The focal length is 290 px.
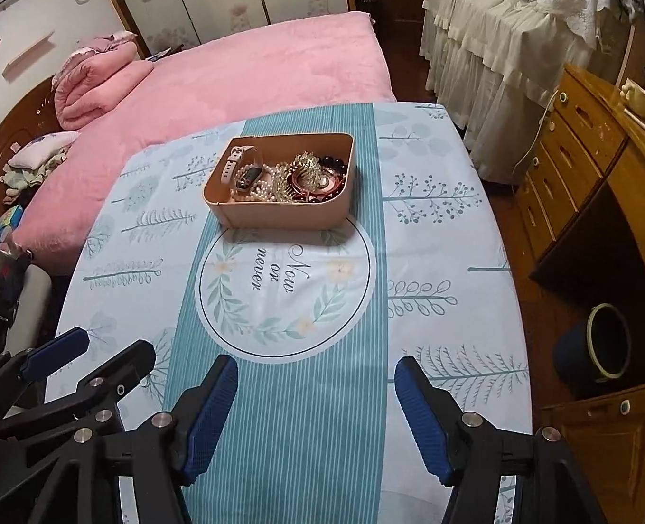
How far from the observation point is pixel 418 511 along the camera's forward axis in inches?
6.78

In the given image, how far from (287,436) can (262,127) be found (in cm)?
47.0

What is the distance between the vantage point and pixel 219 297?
30.8 centimetres

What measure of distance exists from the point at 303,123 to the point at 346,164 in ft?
0.484

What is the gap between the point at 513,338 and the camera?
23.7 cm

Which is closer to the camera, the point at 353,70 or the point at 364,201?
the point at 364,201

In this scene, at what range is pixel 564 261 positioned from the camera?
30.22 inches

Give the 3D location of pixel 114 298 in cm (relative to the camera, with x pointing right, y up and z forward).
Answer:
(-29.5, -4.5, 33.5)

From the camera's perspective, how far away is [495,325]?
0.248 m

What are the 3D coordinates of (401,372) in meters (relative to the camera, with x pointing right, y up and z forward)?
(0.033, -0.045, 0.111)

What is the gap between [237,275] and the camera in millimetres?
320

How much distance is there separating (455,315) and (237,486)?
0.268 metres

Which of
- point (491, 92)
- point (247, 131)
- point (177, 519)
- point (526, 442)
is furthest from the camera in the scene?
point (491, 92)

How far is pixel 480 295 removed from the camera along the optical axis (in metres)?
0.266

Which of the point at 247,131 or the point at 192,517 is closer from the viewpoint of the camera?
the point at 192,517

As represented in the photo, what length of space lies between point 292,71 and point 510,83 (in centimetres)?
76.6

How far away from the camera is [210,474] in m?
0.211

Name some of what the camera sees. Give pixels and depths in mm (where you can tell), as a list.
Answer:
- dark bucket (598, 343)
- pink box (279, 216): 320 mm
- pink watch (232, 163): 344 mm
